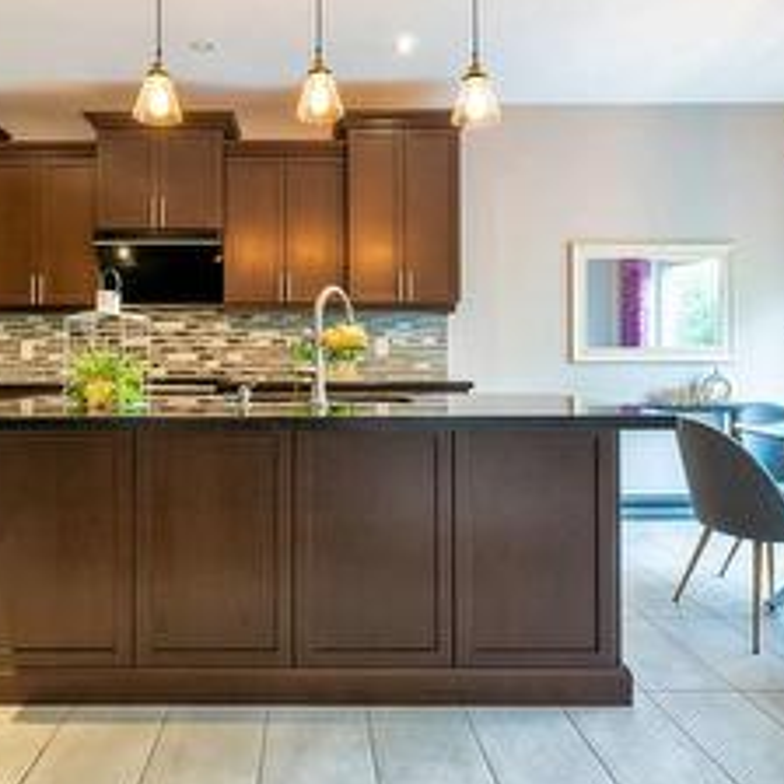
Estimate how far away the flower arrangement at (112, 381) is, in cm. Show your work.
Opposite edges: (66, 380), (147, 380)
Actual size ≈ 28.6 cm
Apparent size = 147 − 66 = 81 px
Focal length ≈ 740 px
Depth = focal length × actual size / apparent size = 740 × 28.6 / 81 = 261.3 cm
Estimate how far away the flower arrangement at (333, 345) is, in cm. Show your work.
Opposite edges: (291, 347), (369, 344)
Actual size ≈ 28.5 cm
Apparent size = √((369 − 291)² + (347 − 344)²) = 78 px
Depth = focal length × actual size / apparent size = 740 × 28.5 / 78 = 270.4 cm
